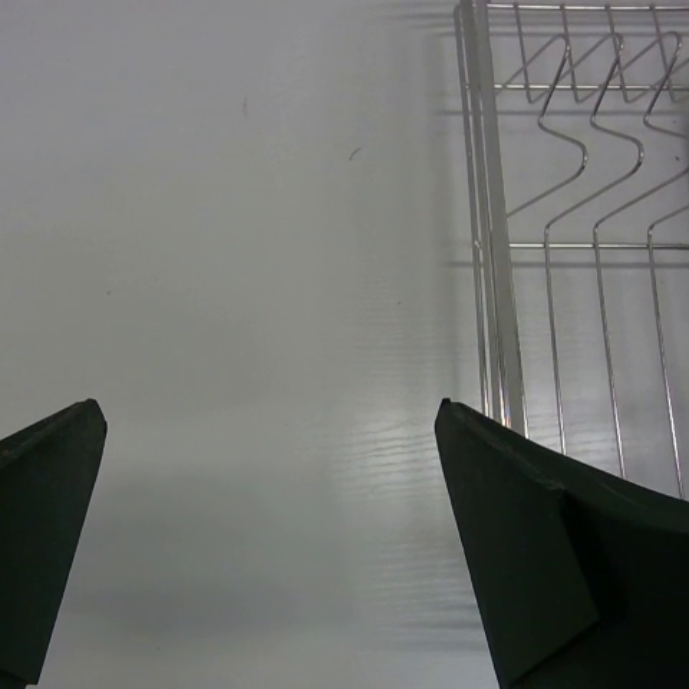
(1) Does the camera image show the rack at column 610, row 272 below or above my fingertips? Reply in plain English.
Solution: In the camera image, the rack at column 610, row 272 is above the fingertips.
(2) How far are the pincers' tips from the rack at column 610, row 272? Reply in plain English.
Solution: Estimated at 29.2 centimetres.
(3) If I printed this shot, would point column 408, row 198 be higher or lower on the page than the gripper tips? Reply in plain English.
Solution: In the shot, point column 408, row 198 appears higher than the gripper tips.
